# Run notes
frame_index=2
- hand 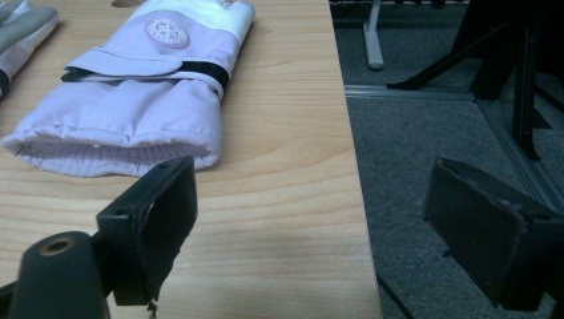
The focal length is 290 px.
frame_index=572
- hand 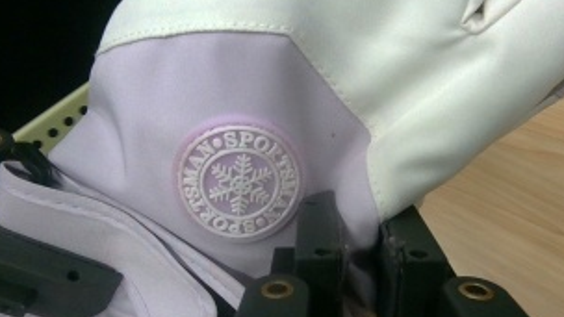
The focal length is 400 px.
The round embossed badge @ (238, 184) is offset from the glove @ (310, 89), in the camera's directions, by 1.5 cm left, 1.9 cm down and 0.5 cm forward.
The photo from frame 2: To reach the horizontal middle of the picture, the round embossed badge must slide right.
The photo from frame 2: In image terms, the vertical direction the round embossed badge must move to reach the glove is down.
